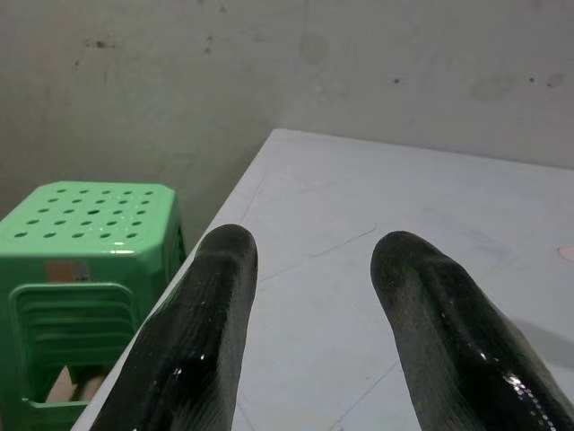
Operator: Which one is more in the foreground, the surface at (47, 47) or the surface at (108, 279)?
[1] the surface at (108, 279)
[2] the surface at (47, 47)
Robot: 1
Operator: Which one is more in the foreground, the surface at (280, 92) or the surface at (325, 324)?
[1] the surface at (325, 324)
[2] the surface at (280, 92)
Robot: 1
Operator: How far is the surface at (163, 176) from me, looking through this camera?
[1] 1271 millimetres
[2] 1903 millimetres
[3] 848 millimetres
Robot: 3
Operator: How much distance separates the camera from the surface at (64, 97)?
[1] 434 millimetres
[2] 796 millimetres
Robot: 2
